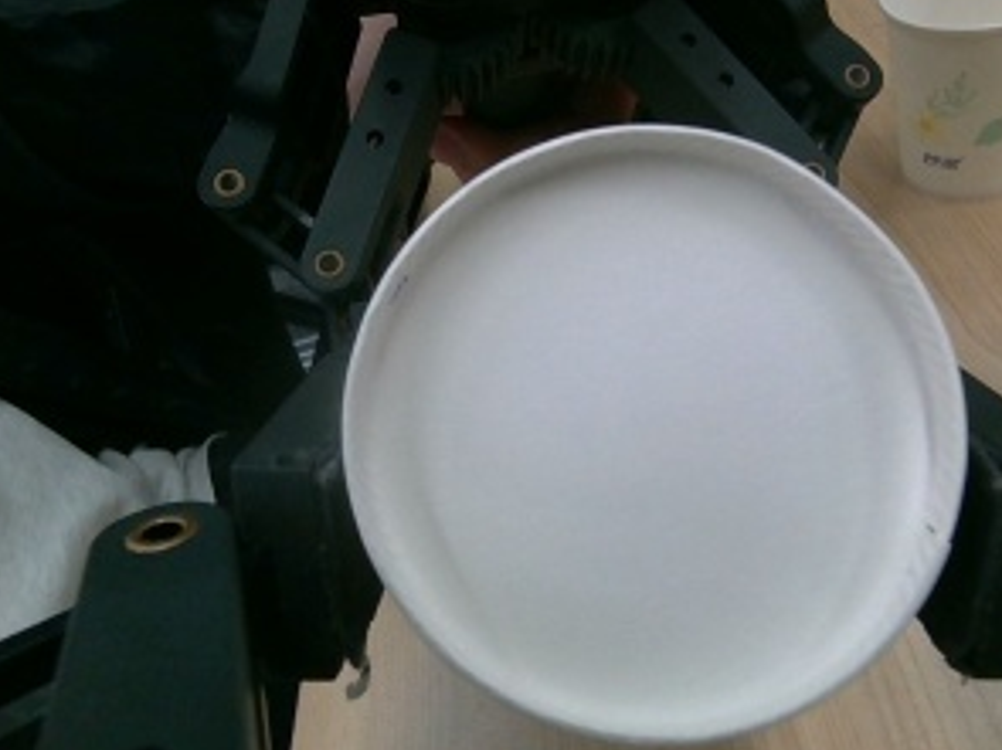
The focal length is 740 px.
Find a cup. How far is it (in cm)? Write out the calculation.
Position in the image: (657, 432)
Opposite edges: (438, 651), (868, 222)
Span in the image = √((868 - 438)² + (651 - 222)²) = 607 px
Physical span ≈ 5.6 cm
Distance from the camera = focal length × physical span / span in the image = 740 × 5.6 / 607 = 6.8 cm
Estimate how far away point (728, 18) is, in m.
0.143
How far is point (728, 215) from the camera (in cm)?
7.1
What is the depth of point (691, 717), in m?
0.066
